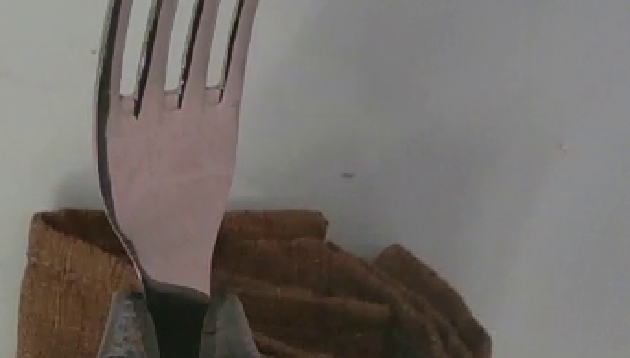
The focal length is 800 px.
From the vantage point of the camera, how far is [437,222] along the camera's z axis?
0.217 m

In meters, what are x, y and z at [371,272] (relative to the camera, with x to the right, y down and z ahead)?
(0.013, 0.023, 0.197)

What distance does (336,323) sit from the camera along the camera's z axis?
187 millimetres

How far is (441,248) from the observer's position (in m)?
0.219

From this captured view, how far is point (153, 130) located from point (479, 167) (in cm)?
10.9

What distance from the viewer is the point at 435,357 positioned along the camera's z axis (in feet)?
0.590

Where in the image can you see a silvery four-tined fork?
[188,52]

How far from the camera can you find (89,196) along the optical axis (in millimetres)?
188

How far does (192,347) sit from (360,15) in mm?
115

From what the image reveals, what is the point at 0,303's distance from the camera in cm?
18.3

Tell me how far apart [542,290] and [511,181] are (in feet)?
0.106

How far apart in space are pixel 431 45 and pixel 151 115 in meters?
0.098

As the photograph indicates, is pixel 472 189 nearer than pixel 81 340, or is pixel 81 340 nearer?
pixel 81 340

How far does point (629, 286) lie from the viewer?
9.37 inches

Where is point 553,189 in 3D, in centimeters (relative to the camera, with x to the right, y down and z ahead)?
(6.3, 0.3, 22.7)

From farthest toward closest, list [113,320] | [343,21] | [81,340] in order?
[343,21] > [81,340] > [113,320]

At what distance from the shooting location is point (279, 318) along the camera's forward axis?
18.6cm

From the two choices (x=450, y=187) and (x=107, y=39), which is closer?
(x=107, y=39)
